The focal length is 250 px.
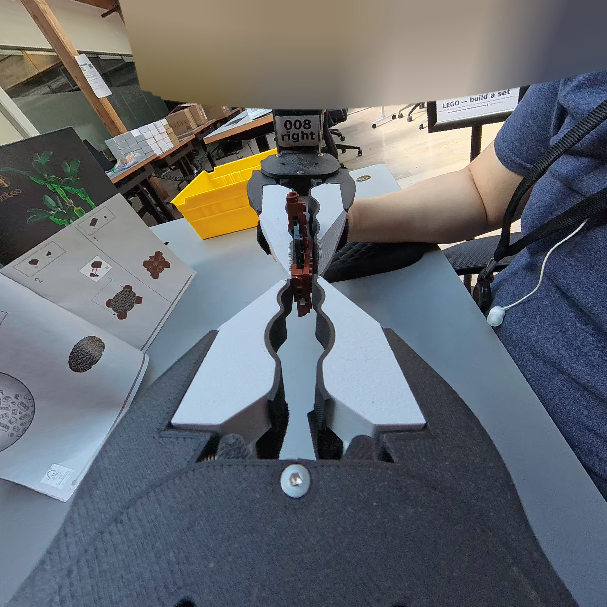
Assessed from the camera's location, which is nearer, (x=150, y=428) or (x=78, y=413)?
(x=150, y=428)

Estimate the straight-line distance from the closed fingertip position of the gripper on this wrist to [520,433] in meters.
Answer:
0.198

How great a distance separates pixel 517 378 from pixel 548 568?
222mm

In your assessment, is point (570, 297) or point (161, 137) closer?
point (570, 297)

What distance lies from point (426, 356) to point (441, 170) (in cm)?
254.2

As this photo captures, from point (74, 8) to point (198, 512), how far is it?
840.4 centimetres

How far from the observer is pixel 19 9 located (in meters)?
3.928

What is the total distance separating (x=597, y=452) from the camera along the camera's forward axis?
170 millimetres

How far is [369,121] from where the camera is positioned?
413.3 cm

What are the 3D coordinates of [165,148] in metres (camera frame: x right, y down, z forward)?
(-1.576, -1.774, 2.908)

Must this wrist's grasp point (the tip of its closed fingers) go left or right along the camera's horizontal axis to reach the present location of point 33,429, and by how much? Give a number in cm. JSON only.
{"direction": "left", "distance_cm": 28.6}

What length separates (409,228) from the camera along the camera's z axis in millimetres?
341

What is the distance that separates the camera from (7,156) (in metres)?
0.289

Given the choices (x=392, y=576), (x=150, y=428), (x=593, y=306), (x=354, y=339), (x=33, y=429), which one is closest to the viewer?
(x=392, y=576)

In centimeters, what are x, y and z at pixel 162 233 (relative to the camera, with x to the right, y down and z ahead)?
(-40.6, -20.1, 73.4)

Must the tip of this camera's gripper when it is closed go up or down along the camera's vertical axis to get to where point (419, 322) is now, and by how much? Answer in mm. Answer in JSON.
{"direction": "down", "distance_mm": 36}

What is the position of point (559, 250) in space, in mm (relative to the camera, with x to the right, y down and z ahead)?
(199, -41, 198)

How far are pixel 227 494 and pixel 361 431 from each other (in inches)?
1.33

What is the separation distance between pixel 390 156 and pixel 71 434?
10.794 feet

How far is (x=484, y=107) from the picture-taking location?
0.657 m

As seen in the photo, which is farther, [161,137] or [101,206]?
[161,137]

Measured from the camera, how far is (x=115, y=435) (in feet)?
0.205

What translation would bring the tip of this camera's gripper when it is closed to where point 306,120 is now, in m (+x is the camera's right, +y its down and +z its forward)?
(0.003, -0.146, 0.070)

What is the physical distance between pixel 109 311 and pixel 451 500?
0.425 metres

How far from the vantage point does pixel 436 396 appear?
71 millimetres

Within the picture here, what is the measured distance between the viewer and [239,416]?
2.60 inches

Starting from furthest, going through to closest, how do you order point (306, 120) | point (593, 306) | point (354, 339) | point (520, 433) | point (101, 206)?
point (101, 206)
point (306, 120)
point (520, 433)
point (593, 306)
point (354, 339)
